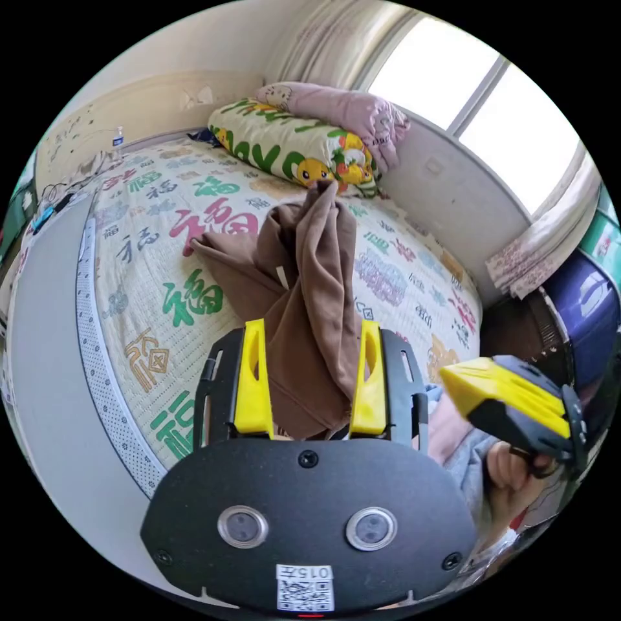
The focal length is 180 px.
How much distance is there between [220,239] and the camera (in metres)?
0.269

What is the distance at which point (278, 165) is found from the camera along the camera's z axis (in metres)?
0.483

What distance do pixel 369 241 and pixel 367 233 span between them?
0.042 metres

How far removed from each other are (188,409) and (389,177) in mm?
1205

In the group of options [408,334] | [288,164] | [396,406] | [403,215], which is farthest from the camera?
[403,215]

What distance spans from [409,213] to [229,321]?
1057mm

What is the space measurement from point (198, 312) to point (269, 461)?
0.763 feet

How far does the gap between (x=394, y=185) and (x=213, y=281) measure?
1.050 meters

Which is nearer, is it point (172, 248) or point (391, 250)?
point (172, 248)

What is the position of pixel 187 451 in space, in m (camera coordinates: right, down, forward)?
(-0.139, 0.148, 0.136)

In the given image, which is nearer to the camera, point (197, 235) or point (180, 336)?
point (180, 336)

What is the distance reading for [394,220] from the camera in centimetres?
68.7

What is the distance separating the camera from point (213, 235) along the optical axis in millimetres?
269

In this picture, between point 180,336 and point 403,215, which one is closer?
point 180,336

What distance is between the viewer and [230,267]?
25.0 cm

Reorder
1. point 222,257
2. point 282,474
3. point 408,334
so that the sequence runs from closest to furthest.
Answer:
point 282,474 < point 222,257 < point 408,334

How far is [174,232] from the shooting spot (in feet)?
0.873

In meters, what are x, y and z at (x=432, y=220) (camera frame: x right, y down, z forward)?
(0.641, -0.518, 0.773)

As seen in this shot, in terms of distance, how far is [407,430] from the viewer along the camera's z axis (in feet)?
0.186

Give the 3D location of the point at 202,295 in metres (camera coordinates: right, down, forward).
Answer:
(-0.160, -0.031, 0.233)

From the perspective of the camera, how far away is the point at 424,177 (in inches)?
26.14

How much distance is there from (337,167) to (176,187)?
510mm

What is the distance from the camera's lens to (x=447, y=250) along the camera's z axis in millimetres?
791
